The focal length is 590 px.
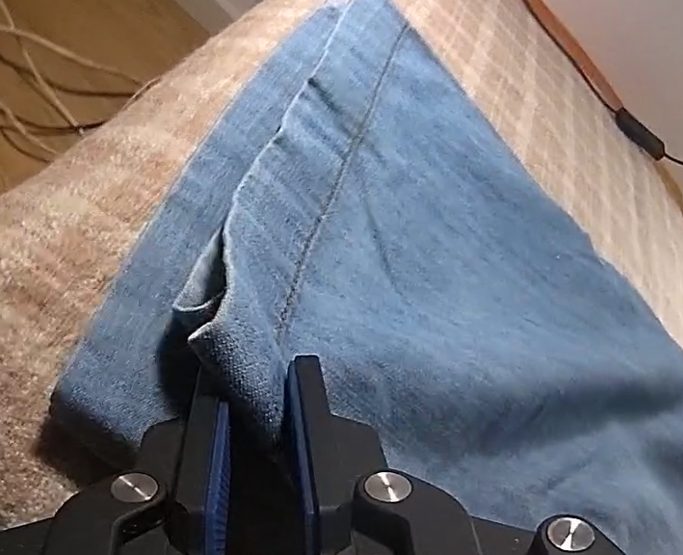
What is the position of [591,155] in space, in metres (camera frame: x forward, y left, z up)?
(0.406, -0.188, 0.085)

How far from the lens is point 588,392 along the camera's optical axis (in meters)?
0.206

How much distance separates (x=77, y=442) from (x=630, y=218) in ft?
1.361

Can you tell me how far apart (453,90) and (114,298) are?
199mm

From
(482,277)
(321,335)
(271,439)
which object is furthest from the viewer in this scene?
(482,277)

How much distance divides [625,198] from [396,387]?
0.357 metres

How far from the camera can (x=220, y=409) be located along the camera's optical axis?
4.01 inches

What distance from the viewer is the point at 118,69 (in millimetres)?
578

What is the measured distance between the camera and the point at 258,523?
126 mm

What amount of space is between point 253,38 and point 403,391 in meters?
0.144

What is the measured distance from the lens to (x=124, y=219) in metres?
0.147

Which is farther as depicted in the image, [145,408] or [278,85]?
[278,85]

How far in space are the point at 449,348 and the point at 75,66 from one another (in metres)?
0.538

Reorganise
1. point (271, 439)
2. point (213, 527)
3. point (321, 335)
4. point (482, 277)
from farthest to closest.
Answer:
point (482, 277)
point (321, 335)
point (271, 439)
point (213, 527)

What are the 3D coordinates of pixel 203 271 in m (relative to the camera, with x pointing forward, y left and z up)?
(0.144, 0.034, 0.001)

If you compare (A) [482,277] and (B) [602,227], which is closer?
(A) [482,277]

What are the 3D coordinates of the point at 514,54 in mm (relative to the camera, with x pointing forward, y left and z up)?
(383, -125, 152)

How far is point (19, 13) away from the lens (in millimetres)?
503

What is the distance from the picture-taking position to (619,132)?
19.85 inches

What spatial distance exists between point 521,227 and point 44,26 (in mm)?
532

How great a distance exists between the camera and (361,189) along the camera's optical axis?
187mm

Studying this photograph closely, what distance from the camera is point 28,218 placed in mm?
137
